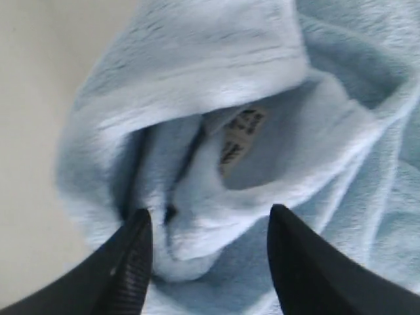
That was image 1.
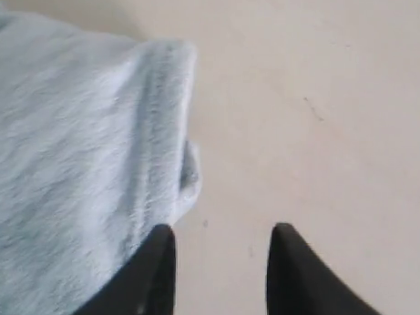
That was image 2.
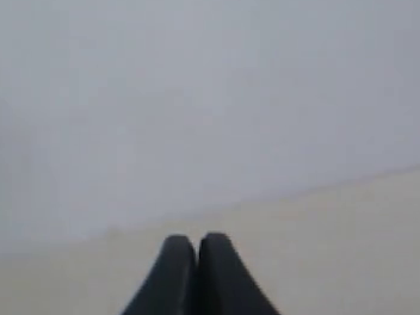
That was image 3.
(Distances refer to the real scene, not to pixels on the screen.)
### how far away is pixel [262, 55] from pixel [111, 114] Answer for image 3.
The vector from pixel [111, 114] to pixel [262, 55] has a length of 18.2 centimetres.

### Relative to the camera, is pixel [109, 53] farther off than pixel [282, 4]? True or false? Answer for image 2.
False

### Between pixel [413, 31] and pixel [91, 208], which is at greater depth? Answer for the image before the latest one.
As for pixel [413, 31] and pixel [91, 208], the farther away is pixel [413, 31].

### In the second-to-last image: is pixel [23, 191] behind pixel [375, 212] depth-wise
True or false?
False

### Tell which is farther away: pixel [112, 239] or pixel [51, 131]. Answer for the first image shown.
Between pixel [51, 131] and pixel [112, 239], the one that lies farther from the camera is pixel [51, 131].

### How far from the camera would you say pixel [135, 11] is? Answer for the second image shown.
In camera coordinates, pixel [135, 11] has a depth of 30.9 centimetres.

